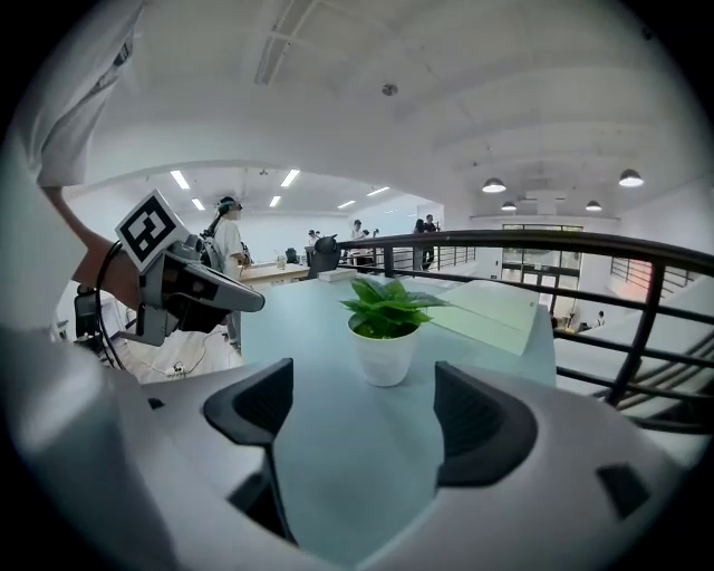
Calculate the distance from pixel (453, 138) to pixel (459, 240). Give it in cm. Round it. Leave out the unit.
422

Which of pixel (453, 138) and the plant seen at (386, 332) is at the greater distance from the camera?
pixel (453, 138)

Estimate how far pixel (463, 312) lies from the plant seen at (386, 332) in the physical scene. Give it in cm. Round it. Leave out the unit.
21

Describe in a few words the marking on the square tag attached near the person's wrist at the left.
black-and-white blocky fiducial pattern

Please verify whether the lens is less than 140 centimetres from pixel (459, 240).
Yes

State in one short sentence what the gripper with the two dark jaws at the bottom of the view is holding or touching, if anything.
The gripper isn't holding or touching anything.

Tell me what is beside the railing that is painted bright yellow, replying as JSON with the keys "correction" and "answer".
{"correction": "The railing is black, not bright yellow.", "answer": "a table"}

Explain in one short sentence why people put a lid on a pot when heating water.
A lid traps heat and steam, so the water boils faster.

